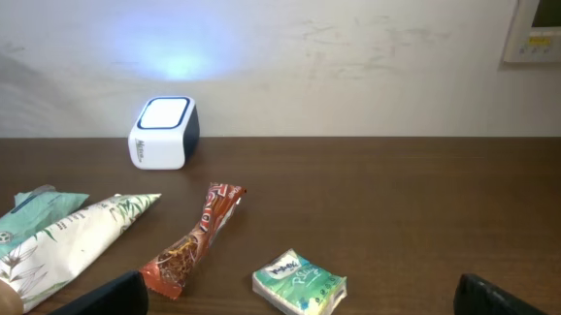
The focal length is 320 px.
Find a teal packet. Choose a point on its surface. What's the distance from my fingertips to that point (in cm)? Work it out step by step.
Where the fingertips would meet: pixel (298, 288), depth ≈ 9.5 cm
Teal packet: pixel (303, 290), depth ≈ 27.0 cm
Ahead = object depth − fingertip depth = 27.0 − 9.5 = 17.5 cm
Right of the fingertips ≈ 0.4 cm
Down from the fingertips ≈ 6.6 cm
Distance = √(ahead² + right² + down²) = √(17.5² + 0.4² + 6.6²) = 18.7 cm
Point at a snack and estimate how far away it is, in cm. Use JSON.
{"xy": [167, 270], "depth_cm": 30.5}
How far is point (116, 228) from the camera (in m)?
0.368
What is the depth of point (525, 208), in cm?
42.4
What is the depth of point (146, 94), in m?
0.609
